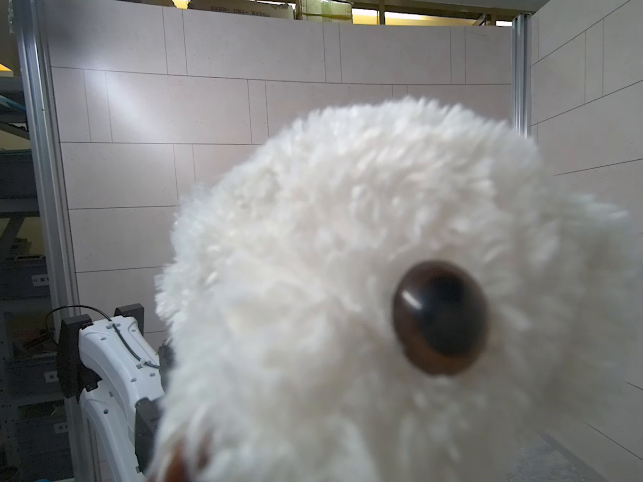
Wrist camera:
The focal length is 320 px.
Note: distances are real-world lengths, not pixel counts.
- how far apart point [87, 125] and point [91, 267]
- Approximately 282 millimetres.
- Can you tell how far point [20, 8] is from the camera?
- Approximately 687 millimetres.
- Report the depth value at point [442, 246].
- Approximately 70 millimetres.
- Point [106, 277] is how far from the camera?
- Approximately 738 millimetres.
